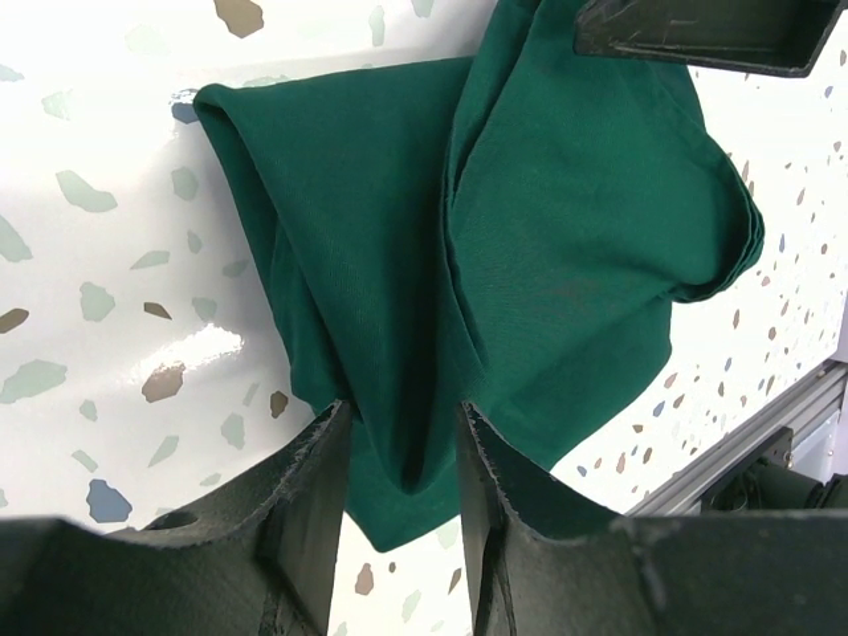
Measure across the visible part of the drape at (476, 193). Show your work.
Real size ~ 19.2 cm
Endpoints: (416, 62), (588, 435)
Size in pixels = sqrt((588 - 416)**2 + (435 - 62)**2) = 411 px
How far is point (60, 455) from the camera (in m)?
0.184
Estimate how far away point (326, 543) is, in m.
0.104
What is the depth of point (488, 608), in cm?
7.7
